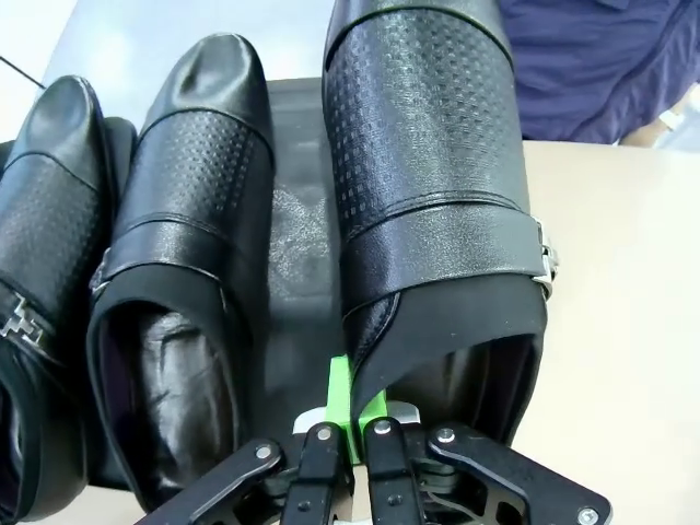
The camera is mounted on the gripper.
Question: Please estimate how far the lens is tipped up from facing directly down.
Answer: 18 degrees

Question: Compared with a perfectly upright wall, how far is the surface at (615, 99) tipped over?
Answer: 6 degrees

